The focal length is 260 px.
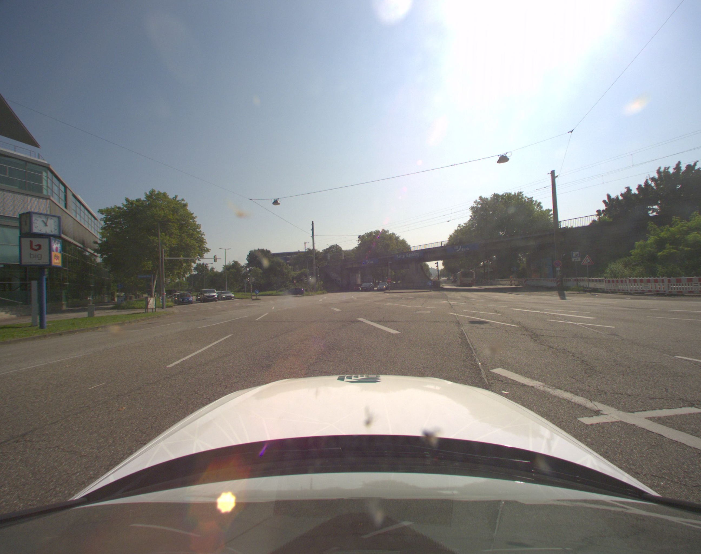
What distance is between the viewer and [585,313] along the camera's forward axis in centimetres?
963

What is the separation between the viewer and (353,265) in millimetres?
61551

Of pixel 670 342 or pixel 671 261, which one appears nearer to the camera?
pixel 670 342

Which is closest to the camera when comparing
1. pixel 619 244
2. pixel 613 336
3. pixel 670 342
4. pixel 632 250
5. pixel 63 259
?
pixel 670 342

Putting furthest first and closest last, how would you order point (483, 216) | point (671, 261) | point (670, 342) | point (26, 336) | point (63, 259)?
1. point (483, 216)
2. point (671, 261)
3. point (63, 259)
4. point (26, 336)
5. point (670, 342)

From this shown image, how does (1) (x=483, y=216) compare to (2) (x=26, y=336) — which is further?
(1) (x=483, y=216)

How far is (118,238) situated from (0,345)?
31579mm

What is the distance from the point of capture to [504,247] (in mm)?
34718

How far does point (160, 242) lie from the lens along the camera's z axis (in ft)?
105

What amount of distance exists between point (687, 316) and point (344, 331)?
428 inches

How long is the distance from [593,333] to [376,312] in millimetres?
6845

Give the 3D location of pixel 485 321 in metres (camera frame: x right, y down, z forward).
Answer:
(4.03, 1.40, 8.14)

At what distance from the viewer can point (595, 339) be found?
18.7ft

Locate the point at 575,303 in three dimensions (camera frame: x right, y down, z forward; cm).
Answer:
(1126, 143, 1342)

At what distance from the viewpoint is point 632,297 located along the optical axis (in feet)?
53.7

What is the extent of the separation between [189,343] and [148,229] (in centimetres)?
3496

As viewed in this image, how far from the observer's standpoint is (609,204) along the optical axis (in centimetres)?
4134

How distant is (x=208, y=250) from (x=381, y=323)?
127 ft

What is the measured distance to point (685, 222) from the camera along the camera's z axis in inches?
870

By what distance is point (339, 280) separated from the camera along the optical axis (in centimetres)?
6469

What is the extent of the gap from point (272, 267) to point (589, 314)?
58186 millimetres

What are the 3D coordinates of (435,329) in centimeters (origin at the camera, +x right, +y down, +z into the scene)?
(218, 147, 717)

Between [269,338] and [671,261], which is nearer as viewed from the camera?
[269,338]
